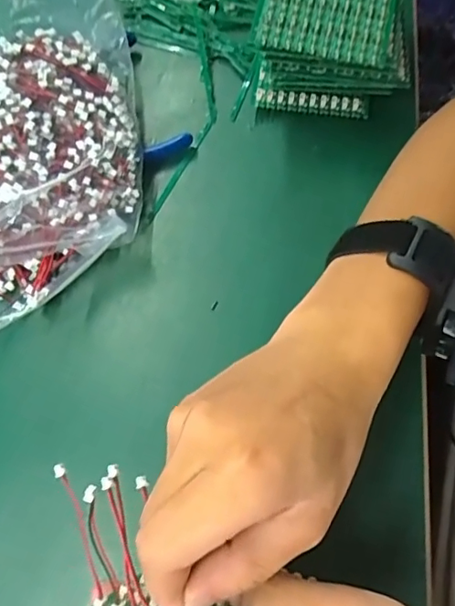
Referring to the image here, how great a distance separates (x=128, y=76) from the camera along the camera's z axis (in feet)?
1.224

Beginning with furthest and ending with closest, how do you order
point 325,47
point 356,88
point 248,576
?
point 356,88, point 325,47, point 248,576

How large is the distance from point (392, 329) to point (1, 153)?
240mm

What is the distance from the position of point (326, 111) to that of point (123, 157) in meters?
0.142

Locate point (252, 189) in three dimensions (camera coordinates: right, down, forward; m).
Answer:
(0.018, -0.076, 0.354)

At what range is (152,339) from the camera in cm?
34.0

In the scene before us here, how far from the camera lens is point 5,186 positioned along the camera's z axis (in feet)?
1.055

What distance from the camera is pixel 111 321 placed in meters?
0.344

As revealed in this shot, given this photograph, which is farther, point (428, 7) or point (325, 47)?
point (428, 7)

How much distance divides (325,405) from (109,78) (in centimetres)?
26.0

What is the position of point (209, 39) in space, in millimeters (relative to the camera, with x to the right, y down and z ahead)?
(-12, -197, 396)

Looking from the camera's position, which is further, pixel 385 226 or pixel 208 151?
pixel 208 151

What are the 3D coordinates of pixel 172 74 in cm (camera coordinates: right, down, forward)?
(-4.0, -17.0, 39.9)

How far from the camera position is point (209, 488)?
178 mm

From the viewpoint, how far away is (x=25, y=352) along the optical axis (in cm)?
34.6

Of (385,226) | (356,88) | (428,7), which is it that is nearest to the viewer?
(385,226)

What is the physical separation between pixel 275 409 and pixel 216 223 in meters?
0.178

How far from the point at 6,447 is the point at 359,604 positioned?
227 millimetres

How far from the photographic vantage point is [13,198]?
0.323 m

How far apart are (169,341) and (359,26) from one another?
0.742ft

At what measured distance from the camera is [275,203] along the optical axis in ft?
1.153

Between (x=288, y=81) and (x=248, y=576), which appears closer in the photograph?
(x=248, y=576)

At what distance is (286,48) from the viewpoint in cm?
31.7
